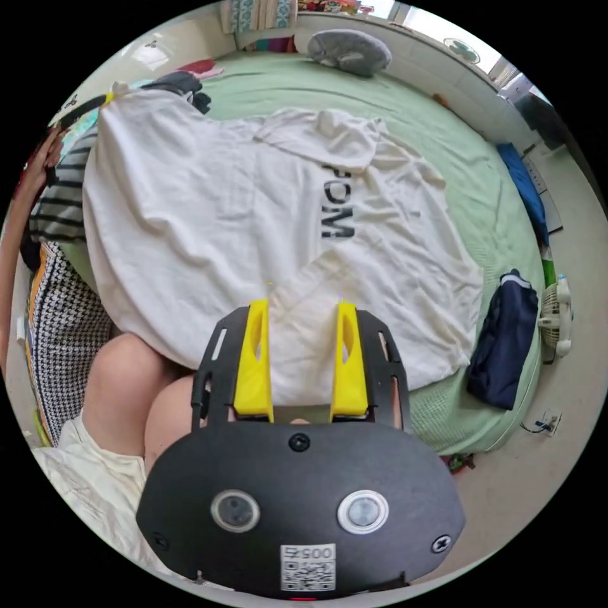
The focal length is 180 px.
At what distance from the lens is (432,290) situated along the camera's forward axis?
197mm

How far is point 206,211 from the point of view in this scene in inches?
7.28

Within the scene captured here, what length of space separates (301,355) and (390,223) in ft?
0.65

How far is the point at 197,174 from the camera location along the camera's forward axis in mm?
196

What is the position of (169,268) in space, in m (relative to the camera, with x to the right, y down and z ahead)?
(-0.167, -0.048, 0.175)

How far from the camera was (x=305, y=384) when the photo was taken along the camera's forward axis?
0.18m

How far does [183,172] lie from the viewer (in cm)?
19.5

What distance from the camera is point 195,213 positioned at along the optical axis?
18.3cm

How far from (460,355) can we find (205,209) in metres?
0.42

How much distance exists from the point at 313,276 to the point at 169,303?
174mm

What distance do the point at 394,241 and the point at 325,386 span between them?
0.630 feet

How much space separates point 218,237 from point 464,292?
34.4 cm

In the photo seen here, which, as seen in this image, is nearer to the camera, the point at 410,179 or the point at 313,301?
the point at 313,301

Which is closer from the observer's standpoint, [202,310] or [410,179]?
[202,310]

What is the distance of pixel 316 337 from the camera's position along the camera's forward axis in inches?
6.89

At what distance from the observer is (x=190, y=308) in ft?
0.58

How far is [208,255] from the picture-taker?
18.1 centimetres

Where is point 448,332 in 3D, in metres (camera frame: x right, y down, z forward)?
(0.195, 0.033, 0.197)

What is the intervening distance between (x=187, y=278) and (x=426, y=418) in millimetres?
373

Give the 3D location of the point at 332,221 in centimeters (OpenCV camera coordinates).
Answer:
(3.2, -10.5, 20.0)
